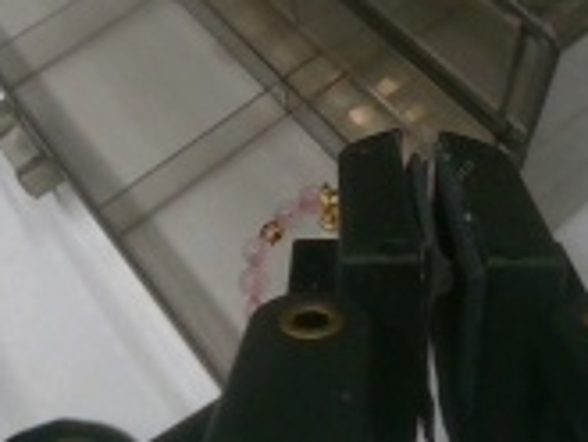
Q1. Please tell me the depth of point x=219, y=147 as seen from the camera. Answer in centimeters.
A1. 23.6 cm

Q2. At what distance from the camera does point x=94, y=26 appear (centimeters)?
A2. 26.4 cm

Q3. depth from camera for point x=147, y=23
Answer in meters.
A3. 0.268 m

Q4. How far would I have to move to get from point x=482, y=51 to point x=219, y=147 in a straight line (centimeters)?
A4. 11.0 cm

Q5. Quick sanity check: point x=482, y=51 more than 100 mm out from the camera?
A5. Yes

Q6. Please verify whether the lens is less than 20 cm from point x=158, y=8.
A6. No

